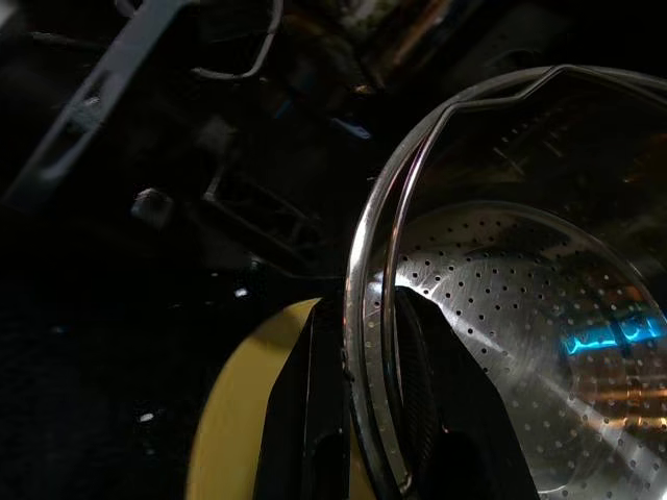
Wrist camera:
Operator: How far does the camera sit from the spot at pixel 161,459?
Robot: approximately 171 mm
Operator: Tell me how far it is between the spot at pixel 20,396 and the spot at pixel 398,448.
Robot: approximately 149 mm
Operator: So how far is the spot at pixel 345,318 from the spot at pixel 176,426?
Robot: approximately 139 mm
Operator: How far is the spot at pixel 20,396 from where the picture was taken?
Robot: approximately 153 mm
Operator: How do the spot at pixel 546,117 and the spot at pixel 345,318 compare, which is closer to the camera?
Robot: the spot at pixel 345,318
Operator: Is the spot at pixel 176,426 less than 300 mm out from the lens?
Robot: yes
Operator: Work out how far the spot at pixel 398,448 is from the camera's viewpoint.
Robot: approximately 73 mm
Operator: How far does the spot at pixel 546,117 sit from the spot at pixel 187,457?
Robot: approximately 187 mm
